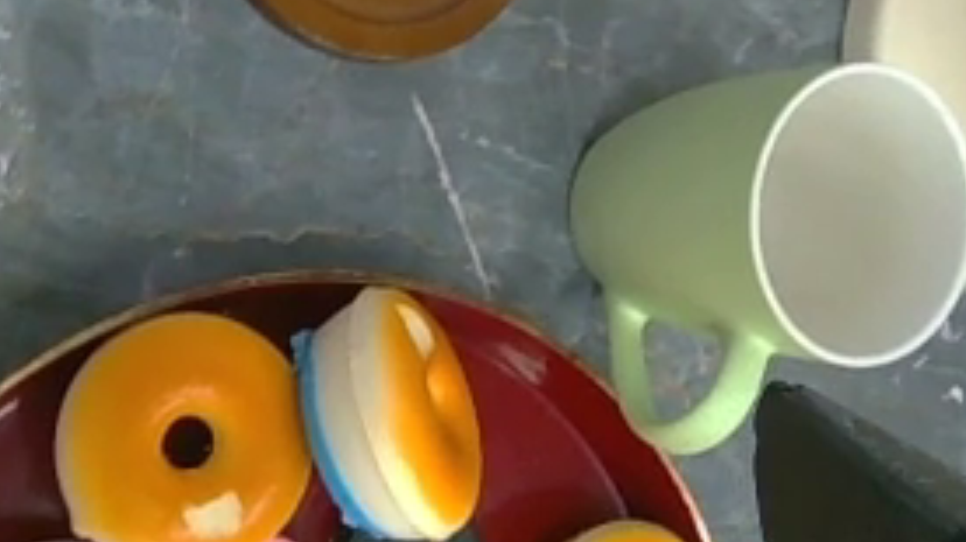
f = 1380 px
Compare the true physical dimensions of the orange iced donut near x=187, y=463 and the pale-green mug. Which is smaller? the orange iced donut
To bring the pale-green mug over to the orange iced donut, does the robot need to move it down or up in the image? down
Which horizontal direction does the pale-green mug take toward the orange iced donut in this image, right or left? left
